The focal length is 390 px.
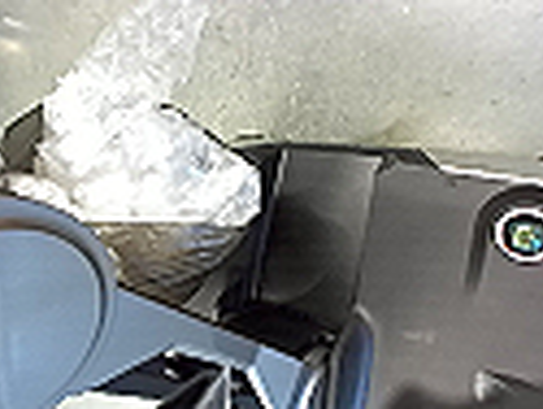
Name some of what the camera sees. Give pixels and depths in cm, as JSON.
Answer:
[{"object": "trash bag", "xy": [145, 176], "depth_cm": 37.4}]

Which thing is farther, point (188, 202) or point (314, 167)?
point (314, 167)

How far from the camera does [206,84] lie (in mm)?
1033

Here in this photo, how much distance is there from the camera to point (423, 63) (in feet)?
2.238

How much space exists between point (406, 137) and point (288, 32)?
0.355 m

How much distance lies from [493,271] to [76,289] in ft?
1.244

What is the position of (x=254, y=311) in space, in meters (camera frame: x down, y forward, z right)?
(0.162, 0.600, -0.026)

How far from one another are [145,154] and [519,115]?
567 millimetres

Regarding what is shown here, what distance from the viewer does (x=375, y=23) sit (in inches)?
28.70

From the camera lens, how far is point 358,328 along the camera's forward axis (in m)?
0.473

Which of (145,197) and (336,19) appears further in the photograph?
(336,19)

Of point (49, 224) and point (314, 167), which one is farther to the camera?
point (314, 167)

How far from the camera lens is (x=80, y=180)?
37.0 cm

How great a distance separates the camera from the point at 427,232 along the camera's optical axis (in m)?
0.436

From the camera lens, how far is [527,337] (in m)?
0.374

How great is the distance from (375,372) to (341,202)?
0.226 m

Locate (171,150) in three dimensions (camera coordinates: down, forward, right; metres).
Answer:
(-0.052, 0.383, -0.095)

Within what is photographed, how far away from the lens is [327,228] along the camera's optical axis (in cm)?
56.3
